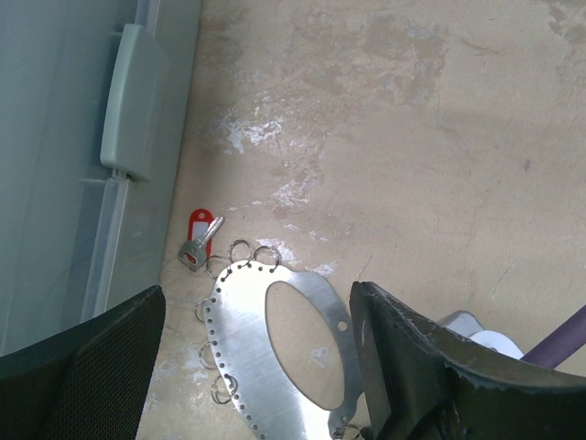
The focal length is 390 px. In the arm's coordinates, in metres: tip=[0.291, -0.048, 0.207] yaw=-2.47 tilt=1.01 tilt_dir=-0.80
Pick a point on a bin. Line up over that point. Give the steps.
Bin: pixel (28, 183)
Where the gripper would land: (304, 288)
Offset right in the image ~ -0.122 m
Offset up in the image ~ 0.049 m
Image right, in the arm's axes = (cos(yaw), sin(yaw)) = (cos(-2.47), sin(-2.47)) = (-0.783, -0.622)
Image up, in the arm's axes = (-sin(yaw), cos(yaw)) = (0.622, -0.783)
Move = offset right * image right + offset up * image up = -0.122 * (-0.783, -0.622) + 0.049 * (0.622, -0.783) = (0.126, 0.038) m
Goal = tip + move = (0.291, -0.048) + (0.126, 0.038) = (0.417, -0.010) m
Length of the move = sqrt(0.126**2 + 0.038**2) = 0.132 m
Lined up before moving (within 0.02 m)? 0.132 >= 0.02, so no
